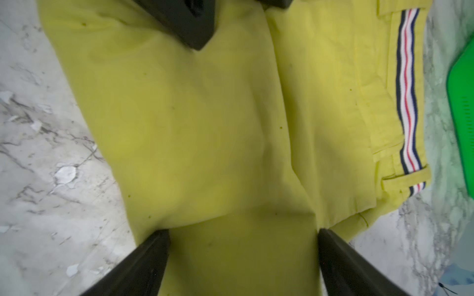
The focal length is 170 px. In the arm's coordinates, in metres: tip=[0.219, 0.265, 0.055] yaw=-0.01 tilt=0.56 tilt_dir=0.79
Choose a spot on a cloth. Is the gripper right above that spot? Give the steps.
Cloth: pixel (259, 138)
Going straight down, the gripper lands at: (233, 235)
Gap right in the picture ~ 0.013 m
Gap up in the picture ~ 0.055 m
Picture right, in the arm's axes = (cos(yaw), sin(yaw)) = (cos(-0.01), sin(-0.01)) = (1.000, -0.010)
Picture up, in the arm's axes = (-sin(yaw), cos(yaw)) = (0.010, 1.000)
Move = gap right * picture right + gap up * picture up = 0.013 * (1.000, -0.010) + 0.055 * (0.010, 1.000) = (0.014, 0.055) m
Target = tip + move = (0.219, 0.265) + (0.014, 0.055) = (0.233, 0.320) m
Length of the move = sqrt(0.014**2 + 0.055**2) = 0.057 m
Lined up (within 0.02 m)? 0.057 >= 0.02, so no
